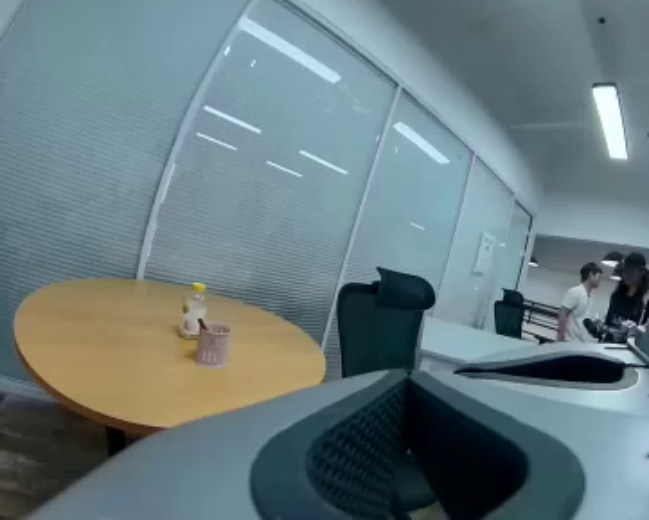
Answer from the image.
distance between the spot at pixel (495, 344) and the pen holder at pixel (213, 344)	1.6 meters
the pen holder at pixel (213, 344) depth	0.7 meters
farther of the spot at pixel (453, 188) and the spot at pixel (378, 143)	The spot at pixel (453, 188)
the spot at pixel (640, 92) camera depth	1.2 meters
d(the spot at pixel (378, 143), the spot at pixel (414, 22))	1.1 meters
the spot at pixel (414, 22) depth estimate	1.6 meters
